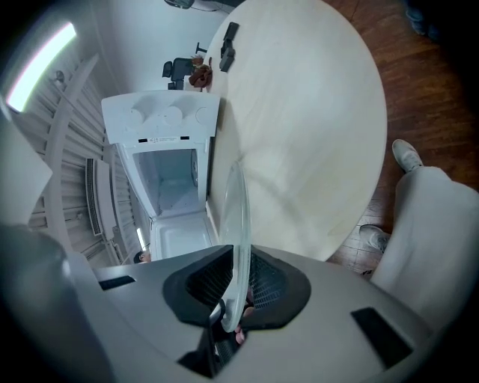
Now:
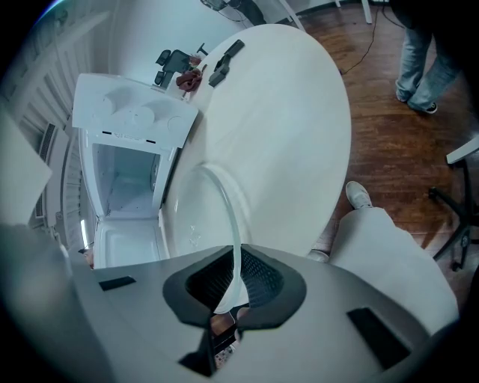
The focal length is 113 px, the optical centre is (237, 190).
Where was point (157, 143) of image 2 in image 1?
[191, 139]
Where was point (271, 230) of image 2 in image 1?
[325, 182]
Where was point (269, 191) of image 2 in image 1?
[314, 142]
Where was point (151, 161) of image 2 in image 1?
[189, 160]
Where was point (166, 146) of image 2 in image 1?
[199, 139]
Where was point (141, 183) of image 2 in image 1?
[184, 183]
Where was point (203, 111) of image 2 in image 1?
[225, 96]
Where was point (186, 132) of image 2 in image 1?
[215, 119]
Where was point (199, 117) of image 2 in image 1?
[223, 103]
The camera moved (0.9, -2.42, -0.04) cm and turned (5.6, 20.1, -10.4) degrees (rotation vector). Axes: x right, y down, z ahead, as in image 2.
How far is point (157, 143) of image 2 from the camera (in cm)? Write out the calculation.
Match in image 1: (191, 139)
Lens distortion: too large to triangulate
Depth ~ 22.4 cm
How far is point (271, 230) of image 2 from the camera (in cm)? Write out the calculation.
Match in image 1: (325, 182)
Lens distortion: too large to triangulate
Depth ~ 9.9 cm
